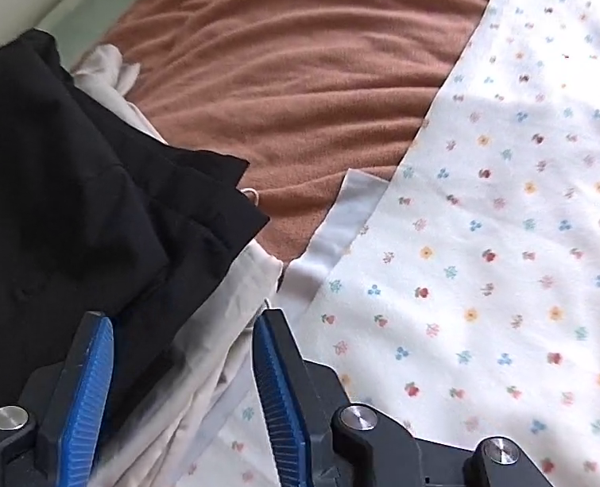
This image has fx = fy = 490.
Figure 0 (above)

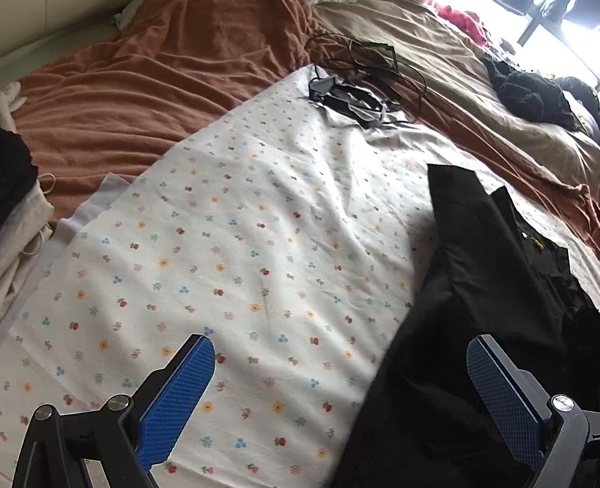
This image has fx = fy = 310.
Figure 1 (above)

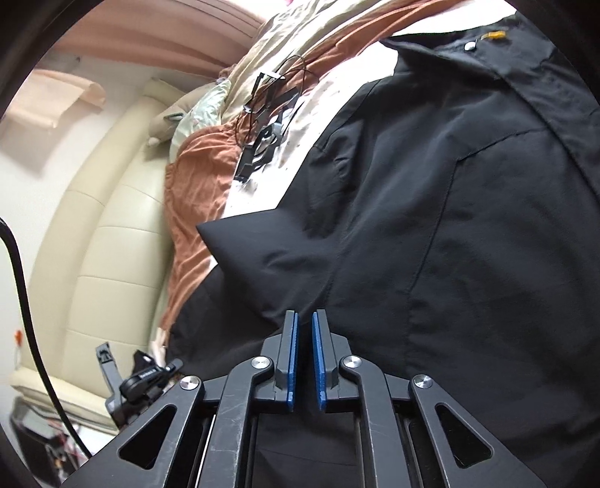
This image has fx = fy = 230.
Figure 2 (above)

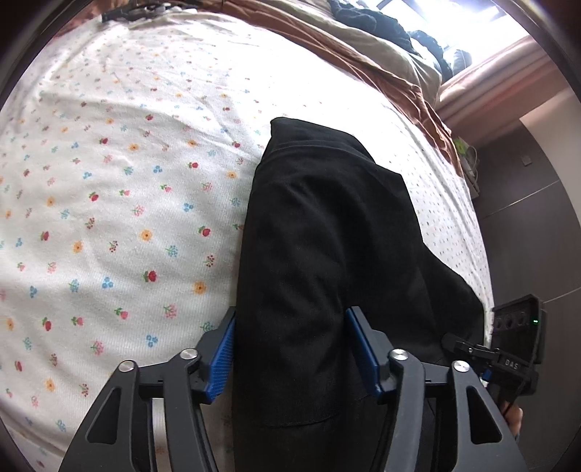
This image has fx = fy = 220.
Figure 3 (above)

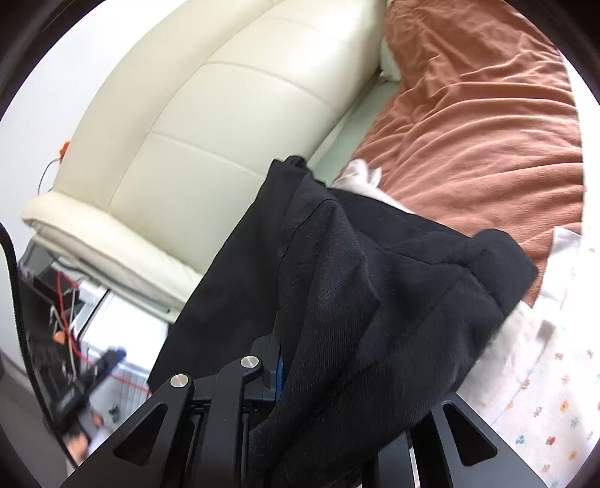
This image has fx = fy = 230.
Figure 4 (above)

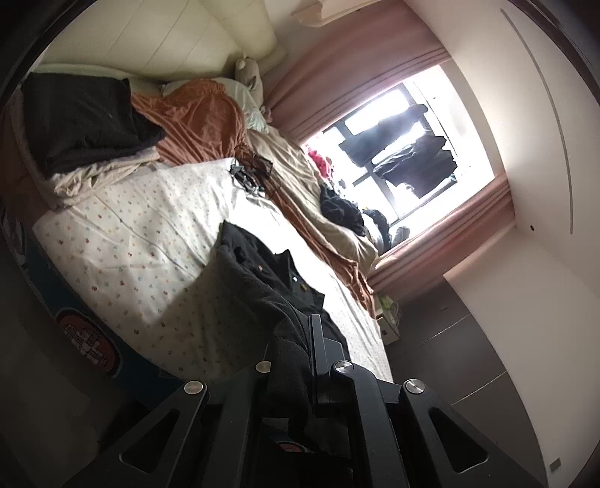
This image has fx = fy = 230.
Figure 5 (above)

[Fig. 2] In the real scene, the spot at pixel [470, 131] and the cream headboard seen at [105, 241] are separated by 1003 millimeters, point to point.
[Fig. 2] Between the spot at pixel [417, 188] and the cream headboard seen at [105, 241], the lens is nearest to the spot at pixel [417, 188].
